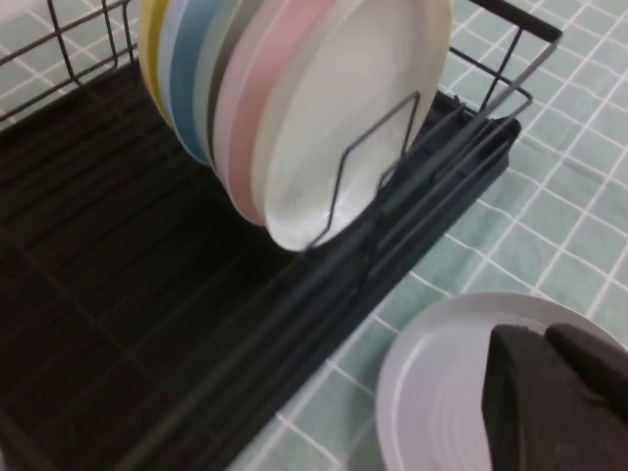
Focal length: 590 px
The z-distance from the camera to point 312,340 is 39.4 centimetres.
Point 536,409 sits 8.1 centimetres from the camera.
Between point 481,388 and point 440,130, the object deeper in the scene is point 440,130.
